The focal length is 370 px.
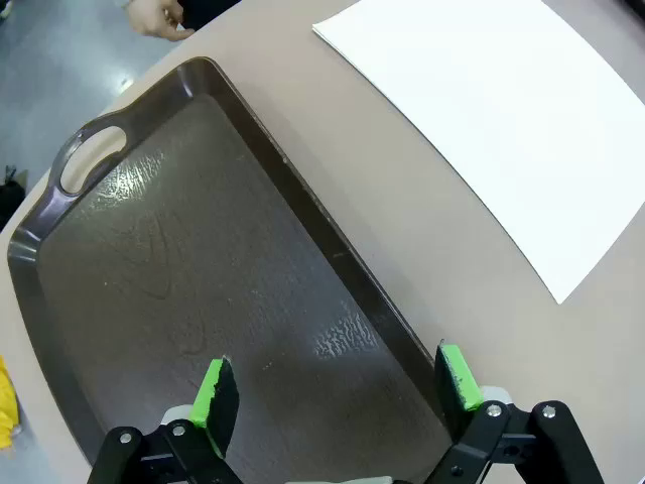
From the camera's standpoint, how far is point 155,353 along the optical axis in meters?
0.246

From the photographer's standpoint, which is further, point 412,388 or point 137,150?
point 137,150

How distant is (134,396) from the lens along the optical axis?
243 mm

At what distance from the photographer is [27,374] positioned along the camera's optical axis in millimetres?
270

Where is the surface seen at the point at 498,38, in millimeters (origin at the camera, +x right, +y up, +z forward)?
(151, 177, 252)

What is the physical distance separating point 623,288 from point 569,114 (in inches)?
5.71

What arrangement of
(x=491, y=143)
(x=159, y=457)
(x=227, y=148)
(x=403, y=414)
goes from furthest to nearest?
(x=227, y=148)
(x=491, y=143)
(x=403, y=414)
(x=159, y=457)

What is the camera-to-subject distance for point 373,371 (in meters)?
0.224

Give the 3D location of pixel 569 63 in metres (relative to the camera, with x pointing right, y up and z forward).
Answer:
(0.219, 0.161, 0.240)

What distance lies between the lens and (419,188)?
0.795 ft

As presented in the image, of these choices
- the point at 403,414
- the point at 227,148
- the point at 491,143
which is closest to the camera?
the point at 403,414

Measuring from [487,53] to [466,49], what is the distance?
19mm

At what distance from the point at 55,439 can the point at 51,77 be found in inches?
84.40

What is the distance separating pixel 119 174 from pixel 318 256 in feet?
0.617

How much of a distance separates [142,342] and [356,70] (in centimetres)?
26.8

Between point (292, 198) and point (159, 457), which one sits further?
point (292, 198)

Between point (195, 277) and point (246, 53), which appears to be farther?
point (246, 53)

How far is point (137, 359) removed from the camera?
247 millimetres

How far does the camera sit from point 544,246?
224 millimetres

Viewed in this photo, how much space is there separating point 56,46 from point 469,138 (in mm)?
2474

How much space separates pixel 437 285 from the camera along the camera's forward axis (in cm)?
23.1

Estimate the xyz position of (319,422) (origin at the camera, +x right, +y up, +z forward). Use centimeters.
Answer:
(-0.2, -11.9, 22.4)

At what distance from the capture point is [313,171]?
0.255 metres
